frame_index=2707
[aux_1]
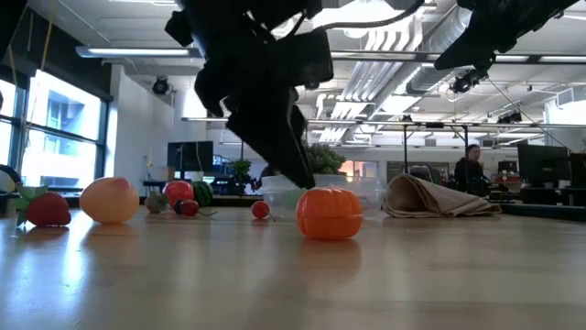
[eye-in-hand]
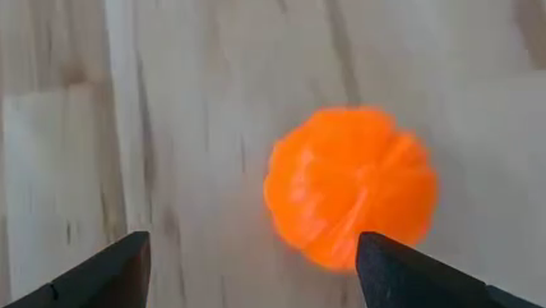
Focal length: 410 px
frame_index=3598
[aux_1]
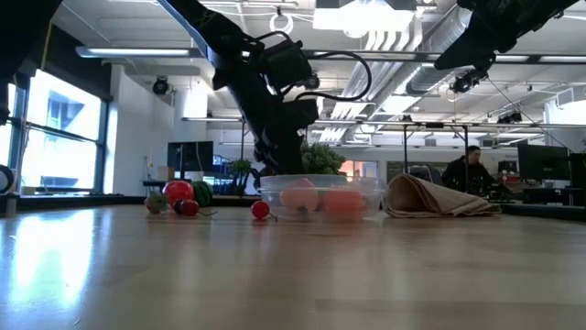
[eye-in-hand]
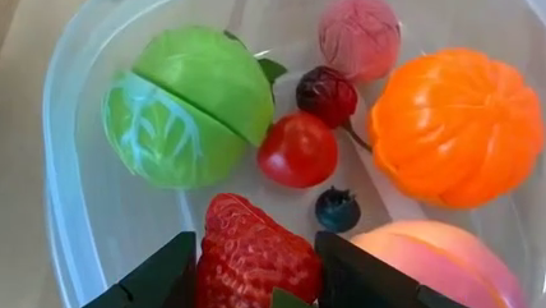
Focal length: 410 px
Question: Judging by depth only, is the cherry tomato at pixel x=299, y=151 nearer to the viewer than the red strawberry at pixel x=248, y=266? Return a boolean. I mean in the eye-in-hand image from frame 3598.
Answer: false

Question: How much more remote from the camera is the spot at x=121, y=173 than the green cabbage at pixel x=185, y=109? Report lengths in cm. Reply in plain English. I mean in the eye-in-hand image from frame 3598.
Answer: Around 3.6 cm deeper.

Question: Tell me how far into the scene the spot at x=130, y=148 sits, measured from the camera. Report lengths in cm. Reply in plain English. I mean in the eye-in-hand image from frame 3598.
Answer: Somewhere near 12.2 cm.

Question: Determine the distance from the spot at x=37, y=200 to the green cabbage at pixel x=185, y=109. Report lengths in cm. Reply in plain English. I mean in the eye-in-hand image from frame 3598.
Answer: Estimated: 7.3 cm.

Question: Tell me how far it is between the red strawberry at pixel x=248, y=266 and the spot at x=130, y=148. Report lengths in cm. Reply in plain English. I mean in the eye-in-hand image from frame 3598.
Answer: That's roughly 5.5 cm.

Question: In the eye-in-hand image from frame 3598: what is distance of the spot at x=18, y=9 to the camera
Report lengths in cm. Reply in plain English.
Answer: The camera is 15.8 cm from the spot at x=18, y=9.

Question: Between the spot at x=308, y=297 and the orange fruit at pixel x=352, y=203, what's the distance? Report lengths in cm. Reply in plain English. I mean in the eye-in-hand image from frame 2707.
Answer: It comes to 4.5 cm.

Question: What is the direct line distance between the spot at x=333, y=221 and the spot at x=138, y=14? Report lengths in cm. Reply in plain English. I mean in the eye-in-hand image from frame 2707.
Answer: Somewhere around 11.6 cm.

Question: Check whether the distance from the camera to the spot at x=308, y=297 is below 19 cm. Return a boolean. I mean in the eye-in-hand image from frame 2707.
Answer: true

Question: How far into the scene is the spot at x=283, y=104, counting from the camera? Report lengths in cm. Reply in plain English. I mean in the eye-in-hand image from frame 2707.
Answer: I'd say 16.5 cm.

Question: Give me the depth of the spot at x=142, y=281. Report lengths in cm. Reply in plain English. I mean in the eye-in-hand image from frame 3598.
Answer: It's about 7.2 cm away.

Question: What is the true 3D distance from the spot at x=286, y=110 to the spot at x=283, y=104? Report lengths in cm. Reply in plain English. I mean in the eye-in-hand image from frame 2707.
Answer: The distance is about 0.3 cm.

